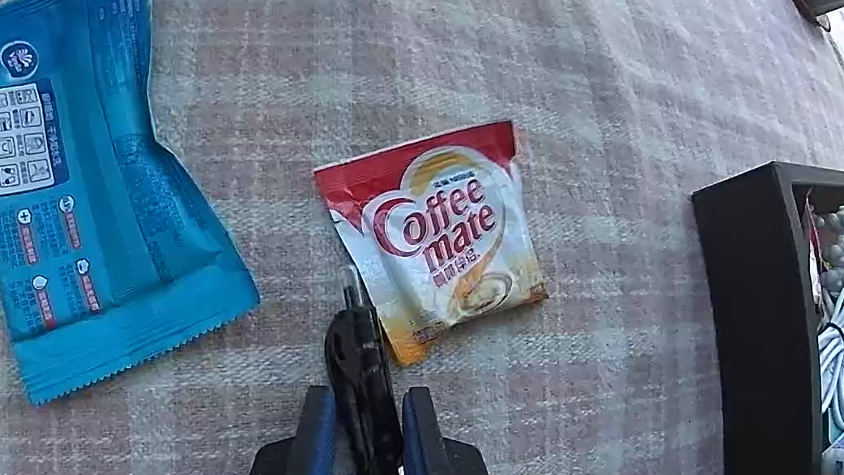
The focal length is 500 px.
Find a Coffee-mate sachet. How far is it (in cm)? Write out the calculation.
Position in the image: (444, 241)
Opposite edges: (411, 141), (463, 322)
Span in the image = sqrt((463 - 411)^2 + (322 - 141)^2) = 188 px
Actual span ≈ 5.1 cm
Distance from the camera = focal length * actual span / span in the image = 500 * 5.1 / 188 = 13.6 cm
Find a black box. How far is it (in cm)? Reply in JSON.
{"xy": [752, 338], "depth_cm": 14.0}
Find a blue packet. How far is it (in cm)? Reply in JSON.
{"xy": [87, 200], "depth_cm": 10.8}
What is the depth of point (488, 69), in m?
0.150
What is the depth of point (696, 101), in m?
0.187
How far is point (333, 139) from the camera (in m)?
0.131
